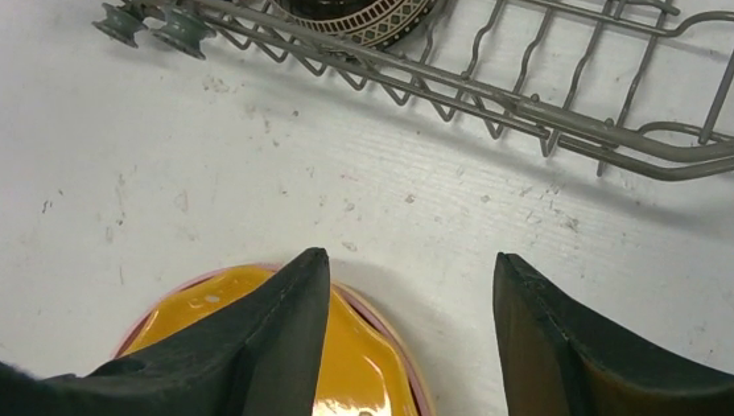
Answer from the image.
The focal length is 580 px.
Operator: I wonder if point (87, 370) is further away from the camera than point (454, 145). True or false?
Robot: True.
Operator: the camera and point (283, 41) less than 7.5 inches apart? True or false?
Robot: False.
Operator: Which is nearer in depth, point (527, 208) or point (143, 156)?
Robot: Point (527, 208).
Operator: What is the distance between the camera and point (251, 328)?
Robot: Approx. 3.7 inches.
Operator: Let me know the depth of point (638, 38).
Robot: Approx. 11.5 inches.
